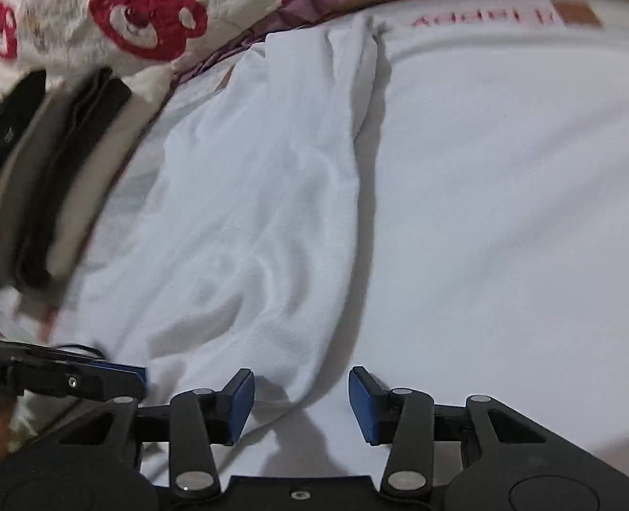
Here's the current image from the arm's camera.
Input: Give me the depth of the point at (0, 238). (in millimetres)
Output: 327 millimetres.
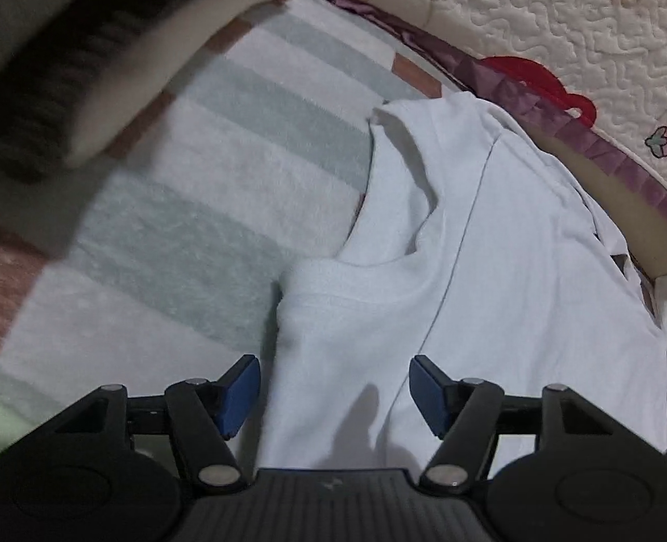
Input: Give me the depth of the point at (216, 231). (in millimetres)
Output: 191 millimetres.
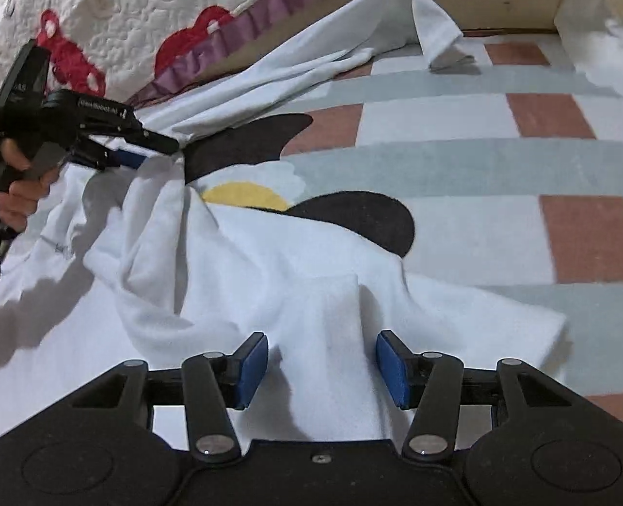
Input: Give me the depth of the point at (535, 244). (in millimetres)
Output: 172 millimetres.
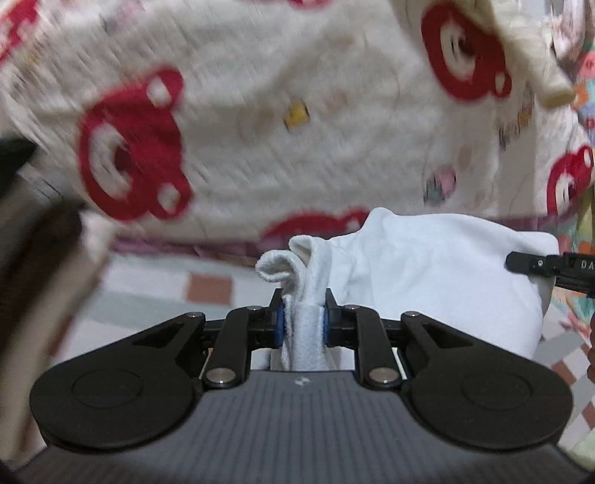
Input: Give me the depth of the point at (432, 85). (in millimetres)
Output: 392 millimetres.
